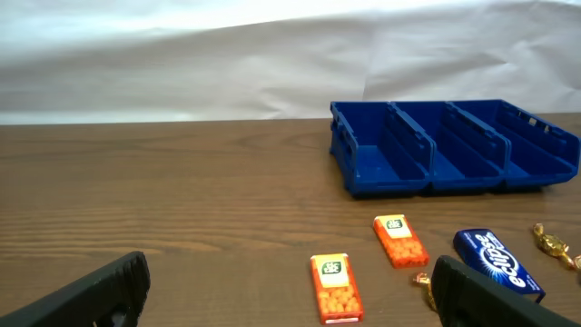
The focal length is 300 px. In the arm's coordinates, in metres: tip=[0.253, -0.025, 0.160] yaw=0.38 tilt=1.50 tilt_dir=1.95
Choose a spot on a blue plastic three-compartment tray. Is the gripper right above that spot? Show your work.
Blue plastic three-compartment tray: at (491, 145)
Where the gripper would land: below the image
Offset right in the image ≈ 0.259 m
Offset up in the image ≈ 0.299 m
Image right, in the arm's axes = (cos(yaw), sin(yaw)) = (cos(0.38), sin(0.38)) = (0.929, 0.371)
Image up, in the arm's axes = (-sin(yaw), cos(yaw)) = (-0.371, 0.929)
Move = offset right × image right + offset up × image up = 0.259 × (0.929, 0.371) + 0.299 × (-0.371, 0.929) = (0.130, 0.374) m
New position = tip + move = (0.253, -0.025) + (0.130, 0.374) = (0.383, 0.349) m
Length of the move = √(0.130² + 0.374²) = 0.396 m
Lined up (within 0.02 m)? 0.396 ≥ 0.02, so no
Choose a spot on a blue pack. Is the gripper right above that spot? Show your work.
Blue pack: at (487, 257)
Where the gripper would land: below the image
Offset right in the image ≈ 0.192 m
Offset up in the image ≈ 0.146 m
Image right, in the arm's axes = (cos(yaw), sin(yaw)) = (cos(0.38), sin(0.38)) = (0.929, 0.371)
Image up, in the arm's axes = (-sin(yaw), cos(yaw)) = (-0.371, 0.929)
Move = offset right × image right + offset up × image up = 0.192 × (0.929, 0.371) + 0.146 × (-0.371, 0.929) = (0.124, 0.207) m
New position = tip + move = (0.253, -0.025) + (0.124, 0.207) = (0.377, 0.182) m
Length of the move = √(0.124² + 0.207²) = 0.241 m
Lined up (within 0.02 m)? 0.241 ≥ 0.02, so no
